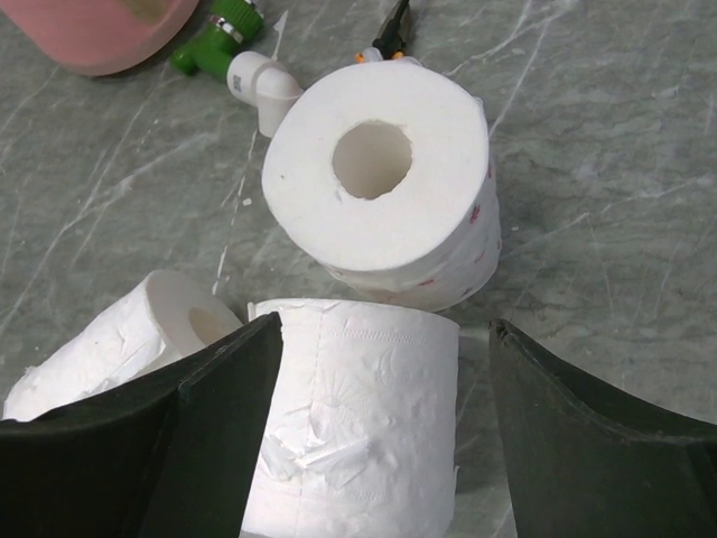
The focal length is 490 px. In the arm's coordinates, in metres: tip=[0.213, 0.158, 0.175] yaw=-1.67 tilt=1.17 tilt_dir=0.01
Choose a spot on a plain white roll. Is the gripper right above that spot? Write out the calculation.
Plain white roll: pixel (168, 318)
Going straight down, the gripper lands at: (438, 357)
Offset right in the picture ≈ -0.140 m
Offset up in the picture ≈ 0.022 m
Picture right, in the arm's axes = (cos(yaw), sin(yaw)) = (cos(-1.67), sin(-1.67)) = (-0.099, -0.995)
Picture up, in the arm's axes = (-sin(yaw), cos(yaw)) = (0.995, -0.099)
Move = offset right × picture right + offset up × picture up = -0.140 × (-0.099, -0.995) + 0.022 × (0.995, -0.099) = (0.036, 0.137) m
Target = tip + move = (0.213, 0.158) + (0.036, 0.137) = (0.249, 0.295) m
Distance to move = √(0.036² + 0.137²) = 0.142 m
Lined up (within 0.02 m)? 0.142 ≥ 0.02, so no
